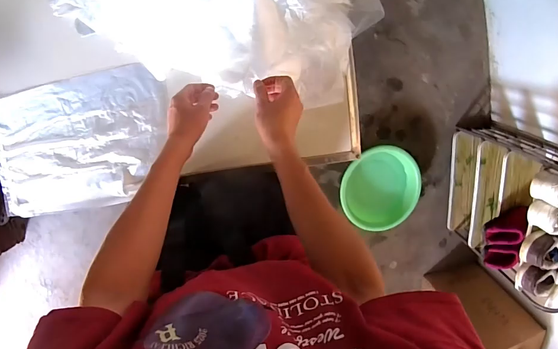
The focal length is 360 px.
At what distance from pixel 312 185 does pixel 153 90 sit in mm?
398

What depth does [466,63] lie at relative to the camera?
1355 mm

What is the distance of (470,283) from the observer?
1391 millimetres

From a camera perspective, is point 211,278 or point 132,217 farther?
point 132,217

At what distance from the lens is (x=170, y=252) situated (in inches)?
19.48

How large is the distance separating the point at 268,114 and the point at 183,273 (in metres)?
0.25

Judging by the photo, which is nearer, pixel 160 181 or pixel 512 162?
pixel 160 181

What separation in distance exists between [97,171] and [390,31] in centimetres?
120.0

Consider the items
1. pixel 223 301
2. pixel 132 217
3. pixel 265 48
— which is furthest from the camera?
pixel 265 48

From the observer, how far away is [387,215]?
140.5 cm

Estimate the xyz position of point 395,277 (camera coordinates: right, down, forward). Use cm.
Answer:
(54.9, 46.7, 157.4)

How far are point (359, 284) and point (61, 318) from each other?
32.9cm

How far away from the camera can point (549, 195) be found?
0.82 metres

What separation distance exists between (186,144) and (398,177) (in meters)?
1.08

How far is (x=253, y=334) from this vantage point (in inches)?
10.79

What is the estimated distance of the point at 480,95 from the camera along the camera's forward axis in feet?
4.52

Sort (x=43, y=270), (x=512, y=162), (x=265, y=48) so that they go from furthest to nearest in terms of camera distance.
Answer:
1. (x=43, y=270)
2. (x=512, y=162)
3. (x=265, y=48)

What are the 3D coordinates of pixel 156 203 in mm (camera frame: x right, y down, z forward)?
(-150, 35, 426)

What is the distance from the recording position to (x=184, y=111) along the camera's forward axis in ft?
1.70

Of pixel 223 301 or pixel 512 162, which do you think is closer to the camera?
pixel 223 301

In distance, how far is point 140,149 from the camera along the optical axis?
0.70m

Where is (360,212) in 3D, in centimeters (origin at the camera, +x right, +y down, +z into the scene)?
(31.6, 14.4, 138.1)

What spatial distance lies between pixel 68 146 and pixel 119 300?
0.47 m
